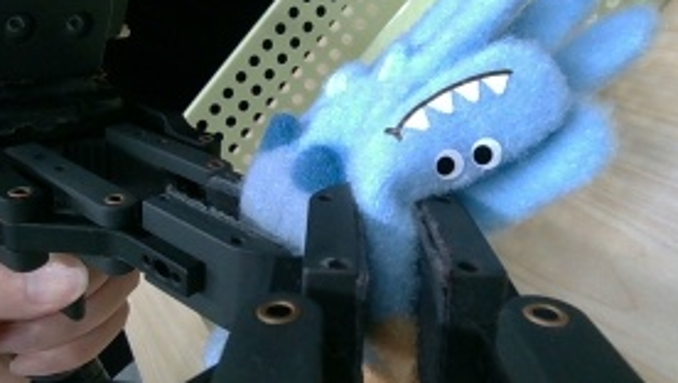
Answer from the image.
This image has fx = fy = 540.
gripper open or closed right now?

It's partly closed, with the jaws pinched around part of a soft item.

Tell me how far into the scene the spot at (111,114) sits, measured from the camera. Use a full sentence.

Seen from the camera, the spot at (111,114) lies at a depth of 0.181 metres.

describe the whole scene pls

A black gripper is holding a fuzzy blue glove-like monster with googly eyes and a toothy mouth, above a light wood-look surface. Behind it is a pale green piece with rows of round holes. Part of a person's hand shows at the lower left, next to the black gripper linkage.

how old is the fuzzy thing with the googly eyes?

Can't tell its age from a photo.

